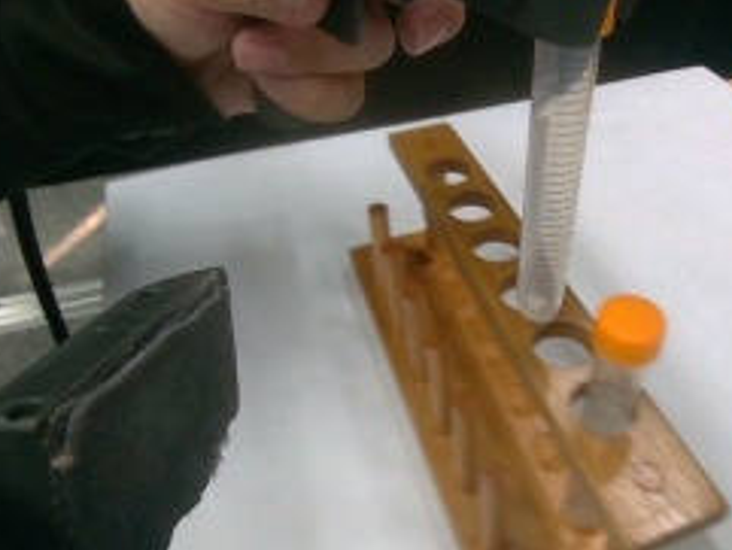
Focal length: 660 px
Question: Estimate depth: pixel (13, 162).
(A) 0.315 m
(B) 1.467 m
(C) 0.146 m
(D) 0.679 m
Answer: (A)

Question: What's the distance from my viewpoint to the orange-capped tube seen at (554, 177)?
(A) 0.086 m
(B) 0.188 m
Answer: (B)

Question: What's the spatial distance between the orange-capped tube seen at (554, 177) and pixel (687, 508)?
(A) 0.215 m
(B) 0.105 m
(C) 0.052 m
Answer: (B)

